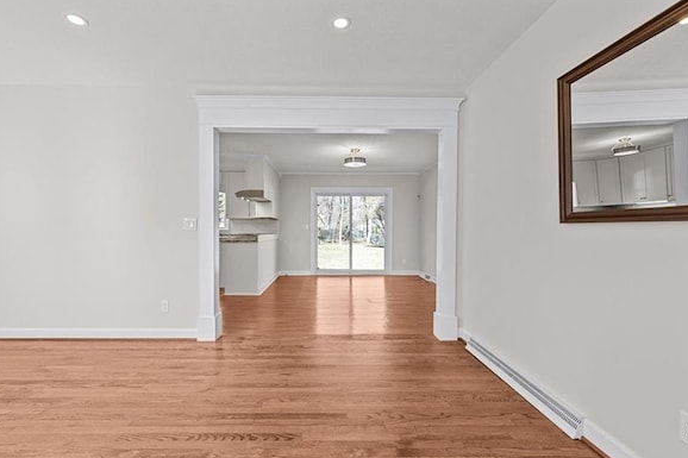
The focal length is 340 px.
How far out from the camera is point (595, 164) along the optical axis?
71.9 inches

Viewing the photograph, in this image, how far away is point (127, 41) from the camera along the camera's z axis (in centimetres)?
247

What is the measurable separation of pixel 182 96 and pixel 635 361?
3.83m

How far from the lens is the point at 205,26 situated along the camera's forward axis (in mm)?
2326

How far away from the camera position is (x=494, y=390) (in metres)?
2.38

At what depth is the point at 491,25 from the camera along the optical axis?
2.38 metres

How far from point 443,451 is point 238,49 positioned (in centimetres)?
293

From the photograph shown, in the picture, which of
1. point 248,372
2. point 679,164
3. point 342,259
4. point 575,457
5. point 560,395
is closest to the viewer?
point 679,164

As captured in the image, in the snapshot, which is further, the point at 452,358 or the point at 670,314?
the point at 452,358

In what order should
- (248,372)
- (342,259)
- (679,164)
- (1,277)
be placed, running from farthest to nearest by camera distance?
(342,259) → (1,277) → (248,372) → (679,164)

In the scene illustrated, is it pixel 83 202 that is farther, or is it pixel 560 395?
pixel 83 202

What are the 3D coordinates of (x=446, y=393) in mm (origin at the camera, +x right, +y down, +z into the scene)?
(689, 1110, 2323)

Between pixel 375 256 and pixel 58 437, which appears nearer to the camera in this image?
pixel 58 437

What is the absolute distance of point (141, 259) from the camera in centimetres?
330

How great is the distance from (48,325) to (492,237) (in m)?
4.22

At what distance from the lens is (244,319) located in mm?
4143

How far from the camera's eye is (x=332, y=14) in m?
2.23

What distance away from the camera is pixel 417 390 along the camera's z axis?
2344 mm

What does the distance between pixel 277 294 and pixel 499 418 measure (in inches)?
169

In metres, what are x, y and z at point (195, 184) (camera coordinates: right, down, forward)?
(-1.46, -0.43, 3.34)

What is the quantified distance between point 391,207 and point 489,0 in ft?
20.8

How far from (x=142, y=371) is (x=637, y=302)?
3133 mm

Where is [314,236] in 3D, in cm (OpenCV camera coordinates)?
(-73, 18, 836)
